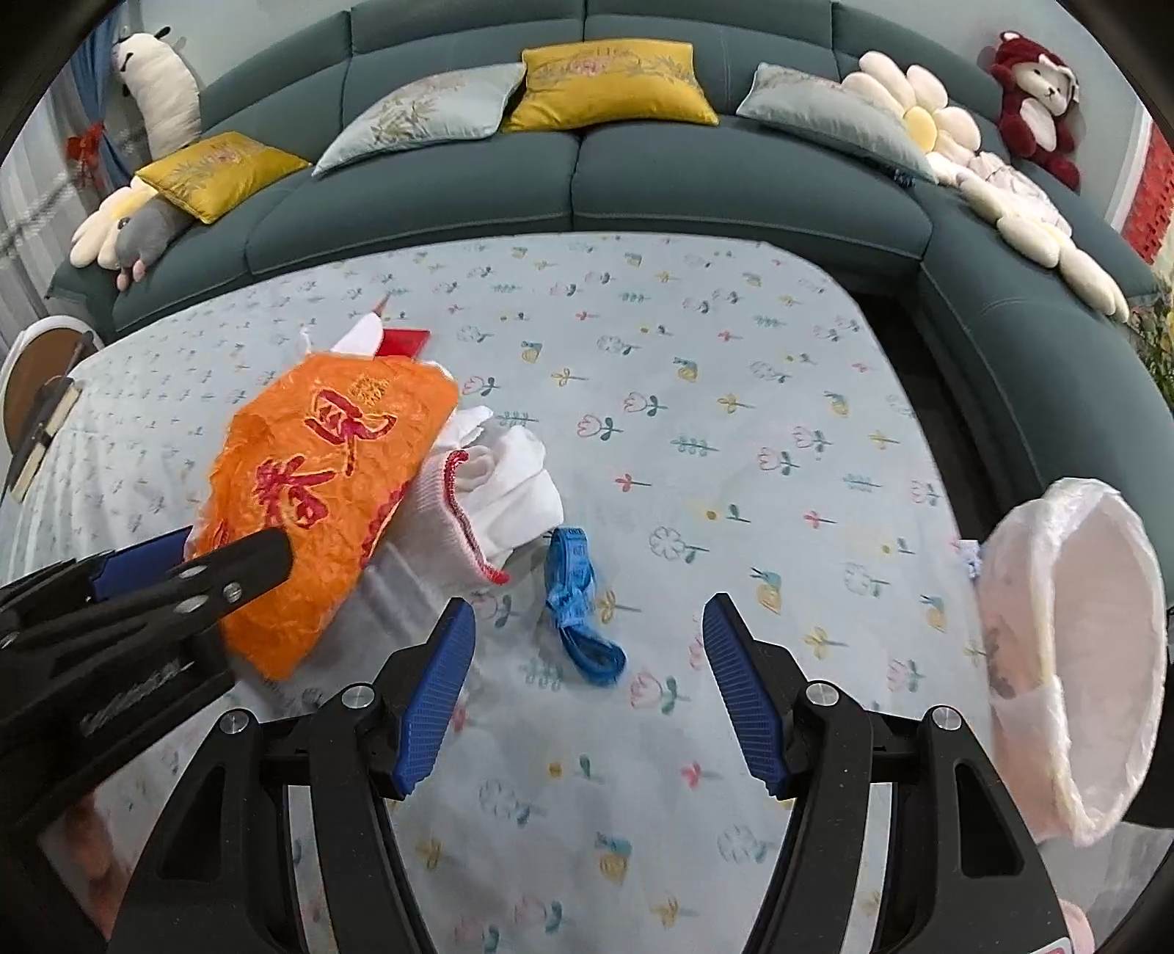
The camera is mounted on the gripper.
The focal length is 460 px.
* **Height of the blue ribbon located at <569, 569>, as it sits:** 1.6 cm
